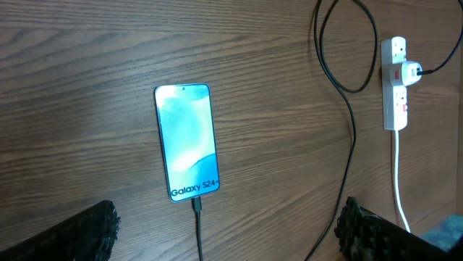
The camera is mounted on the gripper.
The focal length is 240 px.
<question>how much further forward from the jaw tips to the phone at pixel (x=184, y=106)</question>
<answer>9 in</answer>
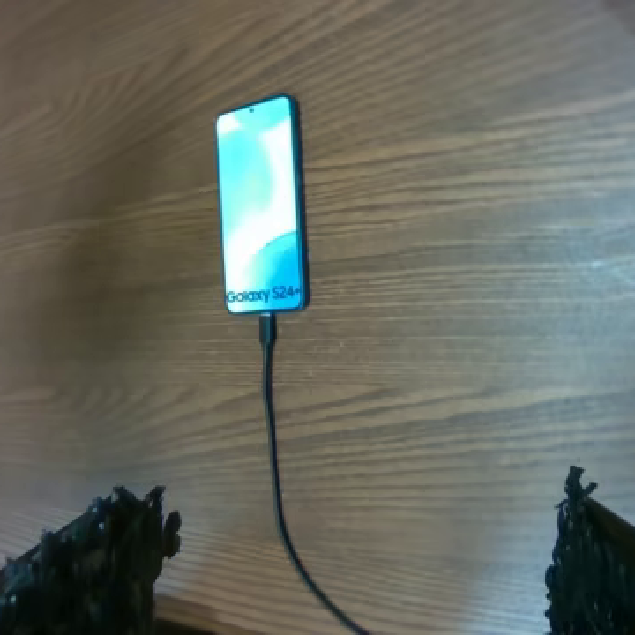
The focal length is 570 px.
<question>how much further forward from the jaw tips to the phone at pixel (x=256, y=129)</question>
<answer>15 in</answer>
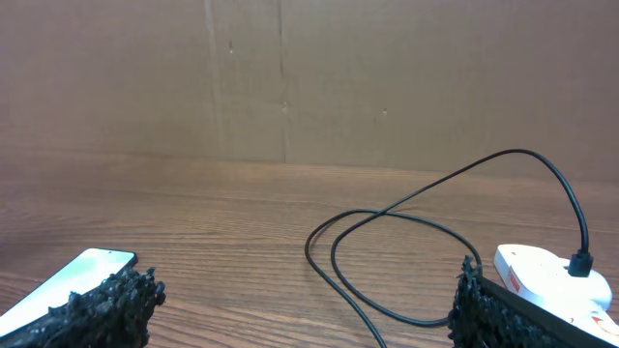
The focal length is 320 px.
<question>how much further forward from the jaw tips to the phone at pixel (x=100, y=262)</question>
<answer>9 in</answer>
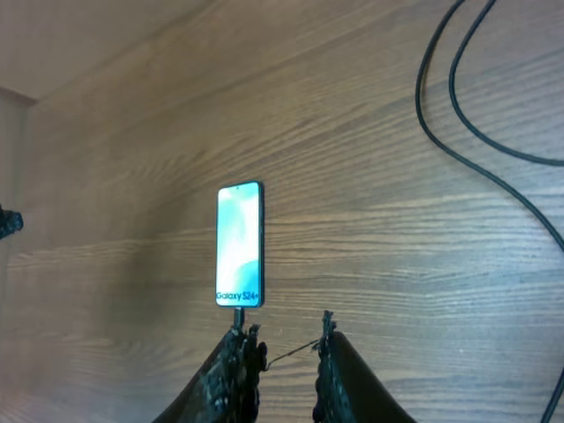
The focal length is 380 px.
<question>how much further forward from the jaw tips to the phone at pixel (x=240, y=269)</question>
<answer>13 in</answer>
